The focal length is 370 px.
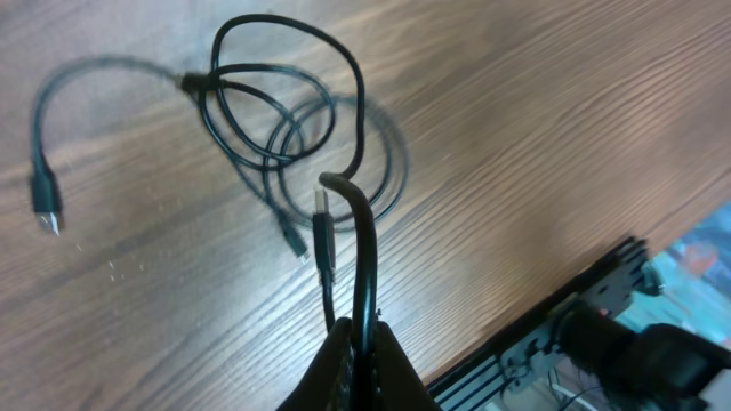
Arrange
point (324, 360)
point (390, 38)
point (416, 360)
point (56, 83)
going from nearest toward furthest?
point (324, 360) < point (56, 83) < point (390, 38) < point (416, 360)

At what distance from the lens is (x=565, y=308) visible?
1.382ft

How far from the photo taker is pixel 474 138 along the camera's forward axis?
0.356 metres

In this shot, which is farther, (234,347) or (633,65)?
(633,65)

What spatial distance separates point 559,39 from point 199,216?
0.371m

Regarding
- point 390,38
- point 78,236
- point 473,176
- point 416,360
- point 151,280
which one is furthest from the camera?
point 416,360

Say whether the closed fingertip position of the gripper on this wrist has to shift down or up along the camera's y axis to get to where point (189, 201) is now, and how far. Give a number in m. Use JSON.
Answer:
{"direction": "up", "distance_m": 0.037}

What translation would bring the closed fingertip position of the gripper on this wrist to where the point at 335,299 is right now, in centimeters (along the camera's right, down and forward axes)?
(-2.8, 5.2, 24.7)

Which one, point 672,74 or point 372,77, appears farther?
point 672,74

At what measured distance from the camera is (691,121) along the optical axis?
0.471 meters

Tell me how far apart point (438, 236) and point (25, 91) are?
0.330 meters

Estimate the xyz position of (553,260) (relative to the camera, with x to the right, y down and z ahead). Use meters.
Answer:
(0.221, 0.065, 0.438)

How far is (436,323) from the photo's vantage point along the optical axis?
39.5cm

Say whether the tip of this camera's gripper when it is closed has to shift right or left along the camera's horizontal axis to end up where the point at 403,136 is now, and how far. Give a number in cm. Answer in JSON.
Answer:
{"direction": "right", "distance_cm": 3.4}

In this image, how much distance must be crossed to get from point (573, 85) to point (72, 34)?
430mm

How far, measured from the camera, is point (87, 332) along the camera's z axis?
27.2 centimetres

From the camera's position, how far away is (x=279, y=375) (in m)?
0.340

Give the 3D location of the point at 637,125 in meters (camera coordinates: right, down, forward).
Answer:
(0.321, -0.096, 0.435)

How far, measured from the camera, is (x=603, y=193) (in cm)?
44.2

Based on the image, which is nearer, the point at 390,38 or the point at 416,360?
the point at 390,38

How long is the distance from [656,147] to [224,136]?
19.72 inches

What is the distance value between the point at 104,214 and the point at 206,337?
0.125 m

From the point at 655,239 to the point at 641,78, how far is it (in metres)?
0.225

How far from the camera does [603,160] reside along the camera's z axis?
1.406 feet

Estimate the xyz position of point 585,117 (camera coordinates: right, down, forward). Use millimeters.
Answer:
(239, -97, 402)

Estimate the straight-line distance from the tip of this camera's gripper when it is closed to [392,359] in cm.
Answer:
2.6

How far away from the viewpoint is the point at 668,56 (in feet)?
1.400
